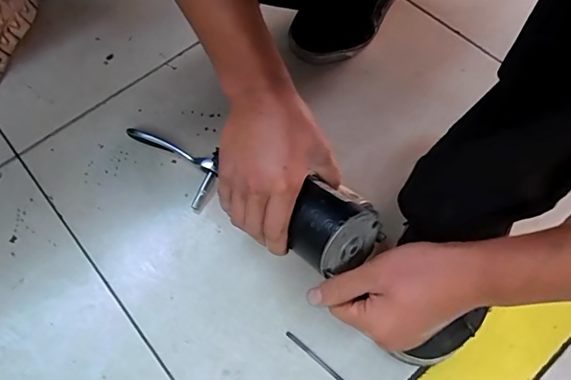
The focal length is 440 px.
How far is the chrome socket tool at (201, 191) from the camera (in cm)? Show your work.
Opposite edges: (212, 173), (193, 210)
True size across the line of sight ≈ 5.2 cm
Apparent size = √((212 - 193)² + (210 - 173)²) = 42 px
Distance from the camera = focal length · true size / apparent size = 440 · 5.2 / 42 = 54.5 cm
